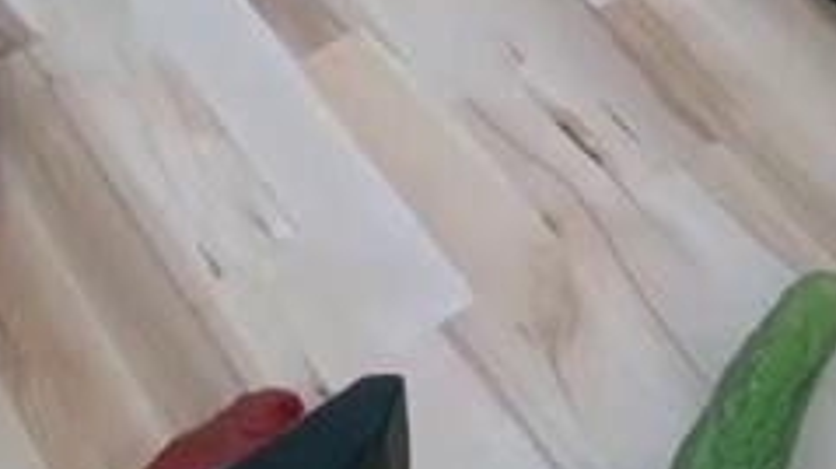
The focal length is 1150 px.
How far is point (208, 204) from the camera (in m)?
0.496
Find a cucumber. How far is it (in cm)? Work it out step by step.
Pixel: (739, 428)
Edges: (698, 421), (788, 459)
Span in pixels = √((788 − 698)² + (459 − 421)²) = 98 px
Real span ≈ 3.5 cm
Distance = focal length × real span / span in pixels = 1150 × 3.5 / 98 = 41.1 cm
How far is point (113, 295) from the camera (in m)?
0.474
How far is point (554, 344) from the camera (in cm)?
46.4
